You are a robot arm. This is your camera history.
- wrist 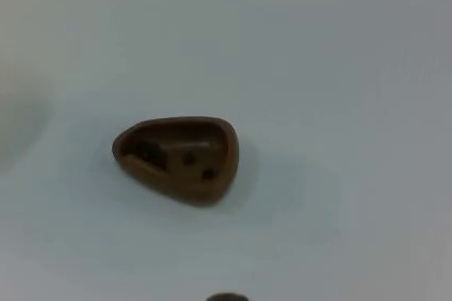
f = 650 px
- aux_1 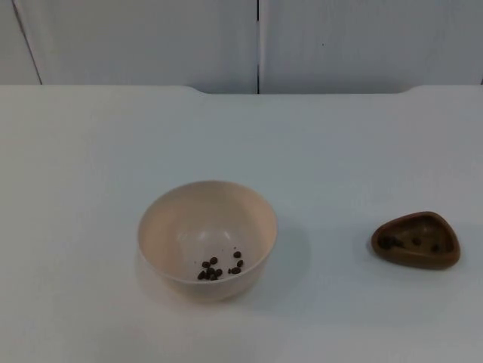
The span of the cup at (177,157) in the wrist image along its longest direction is 9 centimetres.
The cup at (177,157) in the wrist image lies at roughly 49 centimetres from the camera.
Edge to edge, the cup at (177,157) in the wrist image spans 6 centimetres.
